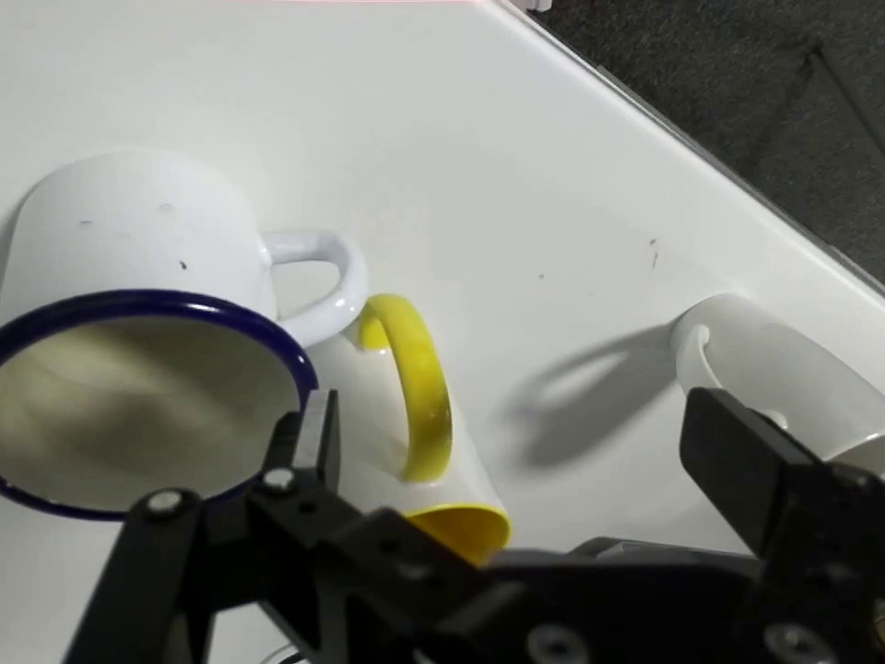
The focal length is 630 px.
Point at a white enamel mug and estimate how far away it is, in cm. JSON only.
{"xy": [140, 234], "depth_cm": 16.4}
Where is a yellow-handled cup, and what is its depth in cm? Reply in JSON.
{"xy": [372, 433], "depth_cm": 23.1}
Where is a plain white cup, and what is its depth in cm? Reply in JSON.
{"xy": [800, 373], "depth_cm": 28.8}
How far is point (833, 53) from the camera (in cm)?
136.4
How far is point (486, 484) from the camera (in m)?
0.236
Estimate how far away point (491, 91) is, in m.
0.216
